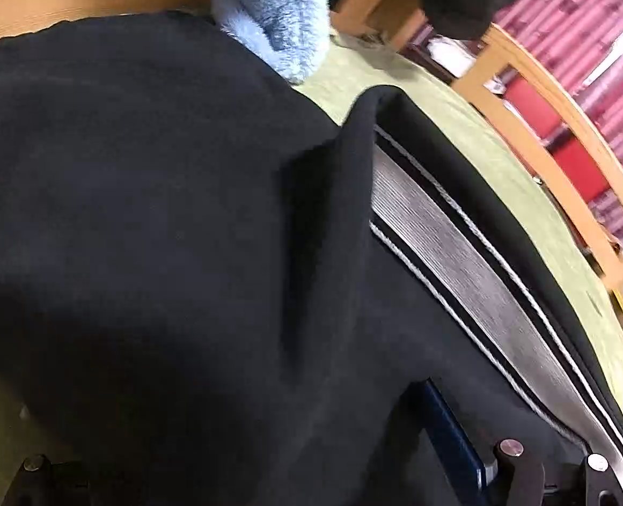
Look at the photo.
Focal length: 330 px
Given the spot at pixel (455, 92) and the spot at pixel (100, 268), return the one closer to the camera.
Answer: The spot at pixel (100, 268).
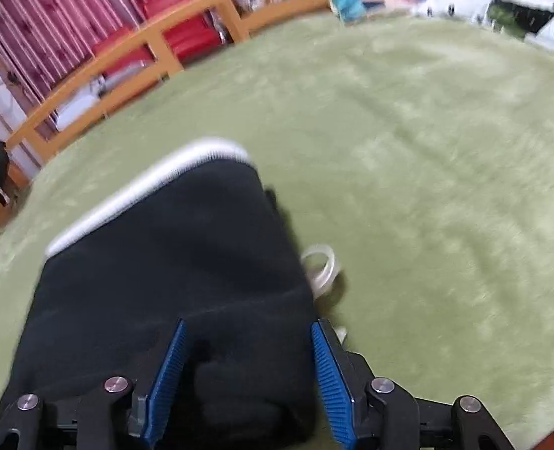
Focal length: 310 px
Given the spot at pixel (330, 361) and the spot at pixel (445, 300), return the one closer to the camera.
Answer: The spot at pixel (330, 361).
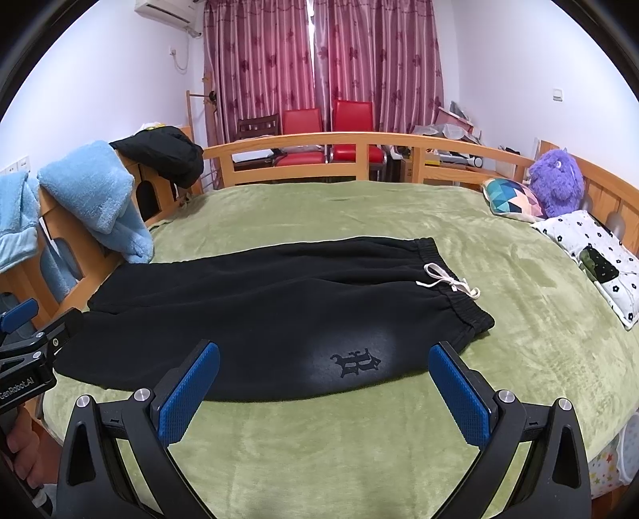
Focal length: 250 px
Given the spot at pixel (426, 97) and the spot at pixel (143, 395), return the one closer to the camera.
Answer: The spot at pixel (143, 395).
